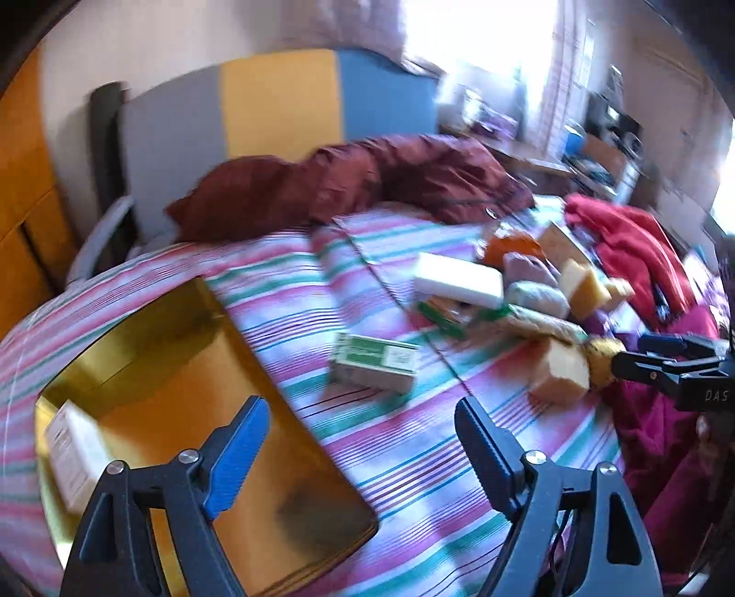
depth of pixel column 559, row 410 = 21.8cm
dist pixel column 559, row 410 to pixel column 318, row 336 = 25.3cm
real distance pixel column 396, row 559 to pixel column 209, row 137 = 102.2cm
pixel column 396, row 559 range from camera = 14.4cm
pixel column 318, row 336 observed depth = 27.1cm
sensor-to-pixel column 271, row 200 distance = 34.1cm
pixel column 579, row 200 camera range = 47.0cm
